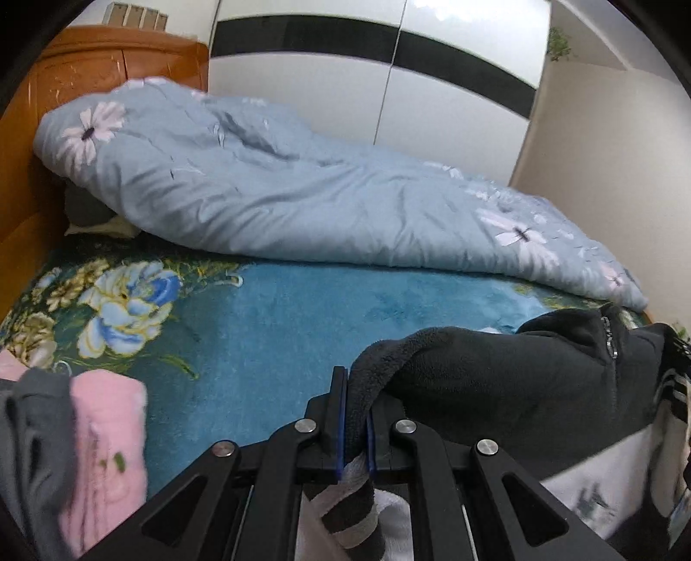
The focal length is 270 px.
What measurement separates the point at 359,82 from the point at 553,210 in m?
1.29

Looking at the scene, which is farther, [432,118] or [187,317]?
[432,118]

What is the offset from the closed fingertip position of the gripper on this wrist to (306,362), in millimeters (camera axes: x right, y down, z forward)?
(-47, 29, 149)

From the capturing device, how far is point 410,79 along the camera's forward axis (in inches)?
43.13

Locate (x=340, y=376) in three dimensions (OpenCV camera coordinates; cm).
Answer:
(-0.4, 2.9, 10.3)

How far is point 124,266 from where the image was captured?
329 mm

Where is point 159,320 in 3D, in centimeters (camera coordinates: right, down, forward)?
(-24.8, 2.2, 27.7)

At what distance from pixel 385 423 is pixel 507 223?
23.38 inches

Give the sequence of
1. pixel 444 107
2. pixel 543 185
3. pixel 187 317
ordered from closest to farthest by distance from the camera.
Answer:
1. pixel 187 317
2. pixel 444 107
3. pixel 543 185

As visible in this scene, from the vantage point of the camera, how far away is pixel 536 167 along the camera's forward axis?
2317 mm

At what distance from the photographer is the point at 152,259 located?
0.36 m

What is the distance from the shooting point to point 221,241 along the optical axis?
36.2 cm

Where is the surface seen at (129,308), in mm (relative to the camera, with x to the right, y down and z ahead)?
(-310, 7, 276)

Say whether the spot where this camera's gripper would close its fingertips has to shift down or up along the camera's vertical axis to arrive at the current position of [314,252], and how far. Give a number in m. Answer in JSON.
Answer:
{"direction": "up", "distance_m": 0.112}

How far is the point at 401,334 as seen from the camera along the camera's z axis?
33.5cm

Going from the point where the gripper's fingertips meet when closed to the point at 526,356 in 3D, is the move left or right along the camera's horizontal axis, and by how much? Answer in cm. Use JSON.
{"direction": "right", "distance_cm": 9.7}

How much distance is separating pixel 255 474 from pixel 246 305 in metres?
0.29

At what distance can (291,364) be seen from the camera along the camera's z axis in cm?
27.5

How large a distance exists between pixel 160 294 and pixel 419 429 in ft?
1.24

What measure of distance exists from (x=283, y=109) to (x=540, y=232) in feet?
3.56

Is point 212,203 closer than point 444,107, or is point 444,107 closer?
point 212,203

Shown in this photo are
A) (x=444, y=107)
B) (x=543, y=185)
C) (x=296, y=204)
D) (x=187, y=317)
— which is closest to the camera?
(x=187, y=317)

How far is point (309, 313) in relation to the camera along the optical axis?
33.4cm

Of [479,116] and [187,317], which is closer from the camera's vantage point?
[187,317]

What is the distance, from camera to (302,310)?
1.105ft

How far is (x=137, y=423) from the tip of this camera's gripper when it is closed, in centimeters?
19.9

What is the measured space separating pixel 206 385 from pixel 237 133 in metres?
0.61
